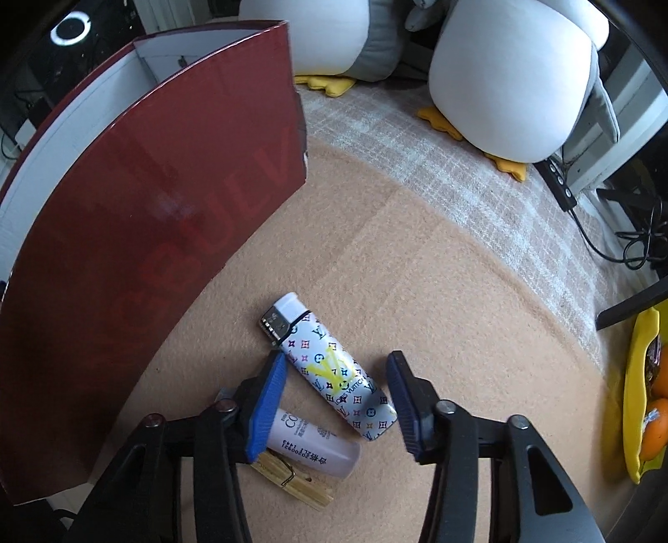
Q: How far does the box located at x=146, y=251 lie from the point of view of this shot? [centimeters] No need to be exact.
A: 8 cm
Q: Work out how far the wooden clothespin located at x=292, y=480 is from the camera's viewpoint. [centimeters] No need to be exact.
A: 10 cm
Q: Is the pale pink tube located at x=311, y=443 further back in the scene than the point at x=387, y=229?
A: no
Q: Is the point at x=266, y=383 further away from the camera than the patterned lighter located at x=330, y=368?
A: no
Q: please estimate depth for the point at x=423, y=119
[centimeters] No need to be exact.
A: 17 cm
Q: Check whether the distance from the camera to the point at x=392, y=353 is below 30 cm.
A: yes
